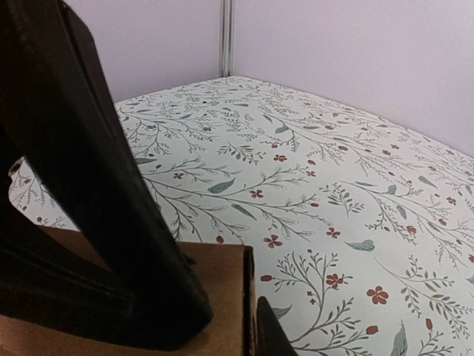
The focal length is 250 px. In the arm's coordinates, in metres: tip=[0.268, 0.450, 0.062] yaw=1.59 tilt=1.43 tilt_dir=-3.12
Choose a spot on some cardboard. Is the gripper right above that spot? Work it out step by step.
Cardboard: pixel (224, 266)
Spot straight below the gripper: (241, 306)
Error right in the image ≈ -0.005 m
Error up in the image ≈ -0.006 m, ignoring height (the point only appears above the landing spot because of the viewpoint)
Image right, in the arm's axes = (cos(yaw), sin(yaw)) = (cos(1.59), sin(1.59)) = (-0.019, 1.000)
Image up, in the arm's axes = (-sin(yaw), cos(yaw)) = (-1.000, -0.019)
Move = error right · image right + error up · image up = -0.005 · (-0.019, 1.000) + (-0.006) · (-1.000, -0.019) = (0.006, -0.005) m
Goal = tip + move = (0.268, 0.450) + (0.006, -0.005) = (0.274, 0.445) m
Distance to move = √(0.006² + (-0.005)²) = 0.008 m
Lined up (within 0.02 m)? 0.008 < 0.02, so yes
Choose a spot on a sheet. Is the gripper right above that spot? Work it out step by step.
Sheet: pixel (351, 205)
Spot straight below the gripper: (241, 306)
Error right in the image ≈ 0.114 m
Error up in the image ≈ 0.131 m
Image right, in the arm's axes = (cos(yaw), sin(yaw)) = (cos(1.59), sin(1.59)) = (-0.019, 1.000)
Image up, in the arm's axes = (-sin(yaw), cos(yaw)) = (-1.000, -0.019)
Move = error right · image right + error up · image up = 0.114 · (-0.019, 1.000) + 0.131 · (-1.000, -0.019) = (-0.133, 0.112) m
Goal = tip + move = (0.268, 0.450) + (-0.133, 0.112) = (0.135, 0.562) m
Distance to move = √((-0.133)² + 0.112²) = 0.174 m
Lined up (within 0.02 m)? 0.174 ≥ 0.02, so no
